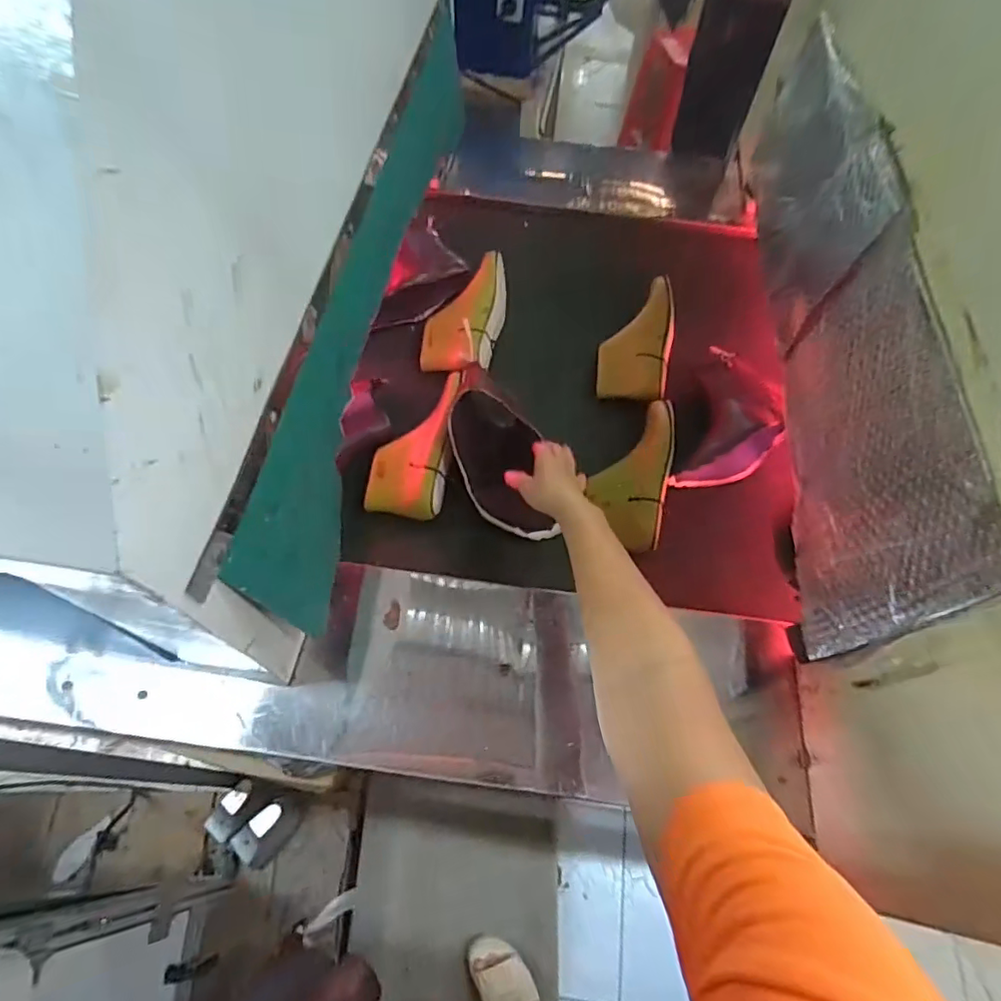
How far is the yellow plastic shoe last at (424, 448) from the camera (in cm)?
80.9
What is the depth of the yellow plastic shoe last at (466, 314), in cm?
92.2
